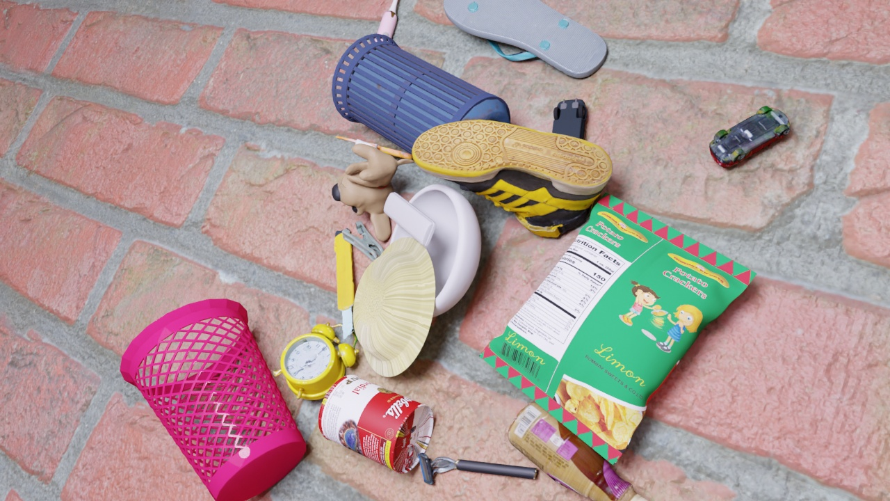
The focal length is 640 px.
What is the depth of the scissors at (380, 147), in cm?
96.1
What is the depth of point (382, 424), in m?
0.753
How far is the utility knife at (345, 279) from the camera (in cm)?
92.5
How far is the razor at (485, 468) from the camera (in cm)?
75.8
